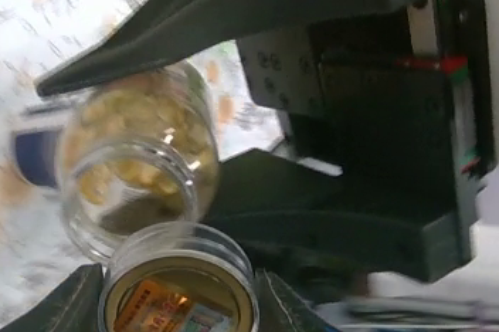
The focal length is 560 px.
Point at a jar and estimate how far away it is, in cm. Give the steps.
Position in the image: (177, 308)
Endpoints: (99, 300), (255, 300)
Size in the image = 255 − 99 = 156 px
Actual size ≈ 3.7 cm
Depth = focal length × actual size ÷ size in the image = 560 × 3.7 ÷ 156 = 13.3 cm
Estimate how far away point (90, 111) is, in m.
0.162
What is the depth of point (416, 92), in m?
0.146
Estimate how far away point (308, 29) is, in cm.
17.5
